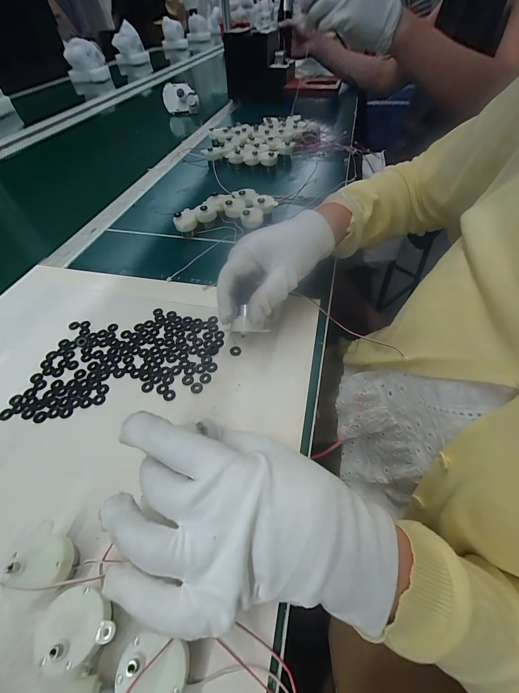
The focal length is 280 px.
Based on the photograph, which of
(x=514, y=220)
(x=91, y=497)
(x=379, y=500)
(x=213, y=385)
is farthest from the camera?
(x=379, y=500)

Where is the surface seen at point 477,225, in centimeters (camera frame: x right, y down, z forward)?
(15.9, -8.9, 20.6)

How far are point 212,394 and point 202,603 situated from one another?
14.1cm

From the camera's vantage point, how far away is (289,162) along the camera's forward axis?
0.56 m

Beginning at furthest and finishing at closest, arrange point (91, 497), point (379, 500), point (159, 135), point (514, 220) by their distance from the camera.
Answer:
point (159, 135) → point (379, 500) → point (91, 497) → point (514, 220)

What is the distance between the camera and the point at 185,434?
0.557 feet

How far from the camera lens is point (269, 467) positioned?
15.9 cm

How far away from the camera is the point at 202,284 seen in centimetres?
35.0

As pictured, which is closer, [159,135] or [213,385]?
[213,385]

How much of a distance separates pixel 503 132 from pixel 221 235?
30.8 cm

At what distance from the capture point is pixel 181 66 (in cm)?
135.9

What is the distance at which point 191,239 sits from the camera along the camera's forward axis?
412 mm

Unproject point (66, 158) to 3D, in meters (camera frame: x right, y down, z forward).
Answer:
(-0.537, -0.522, 0.784)

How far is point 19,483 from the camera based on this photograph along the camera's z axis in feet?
0.69

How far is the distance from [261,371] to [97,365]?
160 mm

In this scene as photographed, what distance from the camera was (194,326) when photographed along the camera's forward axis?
0.986 ft

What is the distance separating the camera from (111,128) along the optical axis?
31.46 inches

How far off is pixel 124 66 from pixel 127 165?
2.544 ft

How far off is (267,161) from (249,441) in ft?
1.72

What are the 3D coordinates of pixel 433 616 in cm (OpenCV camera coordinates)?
(9.1, 14.2, 14.8)

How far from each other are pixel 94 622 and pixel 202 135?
2.796 feet

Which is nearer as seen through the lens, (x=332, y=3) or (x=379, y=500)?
(x=379, y=500)

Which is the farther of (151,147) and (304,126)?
(151,147)
